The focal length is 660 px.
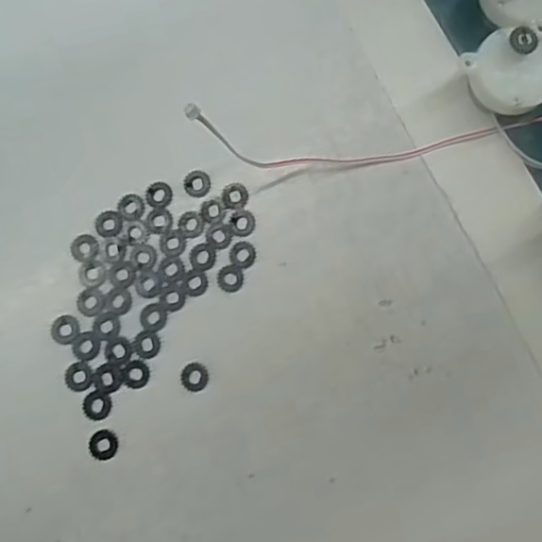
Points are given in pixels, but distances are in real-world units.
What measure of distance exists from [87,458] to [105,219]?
88mm

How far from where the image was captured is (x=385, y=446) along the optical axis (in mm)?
261

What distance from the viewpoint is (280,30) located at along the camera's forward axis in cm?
26.6

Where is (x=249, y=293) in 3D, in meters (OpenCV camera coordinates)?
(-0.008, 0.007, 0.265)

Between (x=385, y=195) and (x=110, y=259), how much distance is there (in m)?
0.11

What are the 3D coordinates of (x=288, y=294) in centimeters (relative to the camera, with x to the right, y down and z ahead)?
(0.7, 0.8, 26.5)

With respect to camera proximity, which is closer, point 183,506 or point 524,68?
point 524,68

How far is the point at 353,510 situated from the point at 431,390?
2.02 inches

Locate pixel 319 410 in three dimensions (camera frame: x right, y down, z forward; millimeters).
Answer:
(19, 50, 264)

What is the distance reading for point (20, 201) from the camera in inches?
10.71

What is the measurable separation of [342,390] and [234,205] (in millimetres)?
82

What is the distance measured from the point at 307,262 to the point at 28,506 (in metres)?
0.13

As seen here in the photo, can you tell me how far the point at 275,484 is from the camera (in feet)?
0.86

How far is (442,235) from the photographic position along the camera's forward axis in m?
0.26

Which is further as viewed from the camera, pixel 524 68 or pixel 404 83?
pixel 404 83

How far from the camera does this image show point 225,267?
265 millimetres

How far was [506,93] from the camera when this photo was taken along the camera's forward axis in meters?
0.24

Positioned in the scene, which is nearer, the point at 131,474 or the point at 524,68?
the point at 524,68

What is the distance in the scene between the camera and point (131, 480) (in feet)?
0.87

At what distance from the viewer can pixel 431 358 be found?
0.26 m

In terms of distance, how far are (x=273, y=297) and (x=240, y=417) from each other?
0.150 ft
